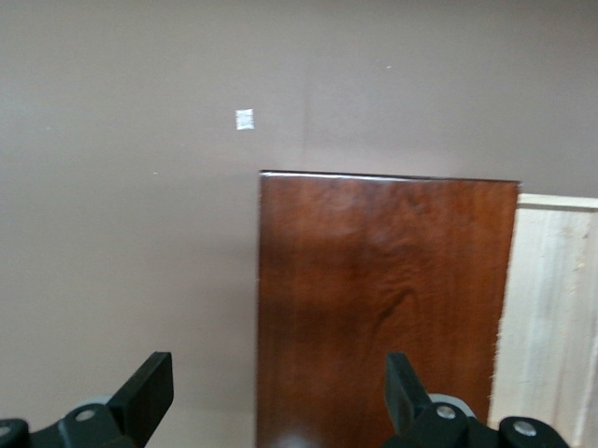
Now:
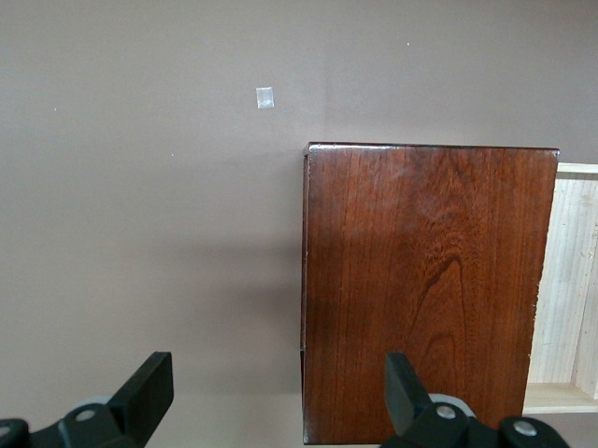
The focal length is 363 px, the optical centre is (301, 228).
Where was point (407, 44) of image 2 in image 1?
[388, 67]
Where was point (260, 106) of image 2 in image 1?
[240, 128]
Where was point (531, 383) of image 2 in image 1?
hidden
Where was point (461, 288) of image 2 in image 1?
[416, 322]
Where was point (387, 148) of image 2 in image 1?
[338, 178]
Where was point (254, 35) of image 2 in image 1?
[235, 59]
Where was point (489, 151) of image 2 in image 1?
[444, 183]
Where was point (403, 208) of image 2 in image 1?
[354, 238]
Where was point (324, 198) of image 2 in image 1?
[274, 226]
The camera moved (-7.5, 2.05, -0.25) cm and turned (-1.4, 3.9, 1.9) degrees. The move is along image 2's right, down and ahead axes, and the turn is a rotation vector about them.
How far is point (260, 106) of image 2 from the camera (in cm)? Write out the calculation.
In image 1: (240, 128)
Lens distortion: small
Corrected for the turn = (240, 128) rotated by (1.4, -3.9, -1.9) degrees = (210, 119)
Shift in x = 210 - 260 = -50 px
Pixels from centre = 210 - 301 = -91 px
Depth = (focal length × move right - pixels from centre × move ahead) / shift = (363 × (-7.5) - (-91) × (-0.25)) / (-50) = (-2722.5 - 22.75) / (-50) = -2745.25 / (-50) = 54.9 cm
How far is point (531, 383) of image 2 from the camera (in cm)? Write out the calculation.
In image 1: hidden, so can't triangulate
Depth ≈ 51.3 cm
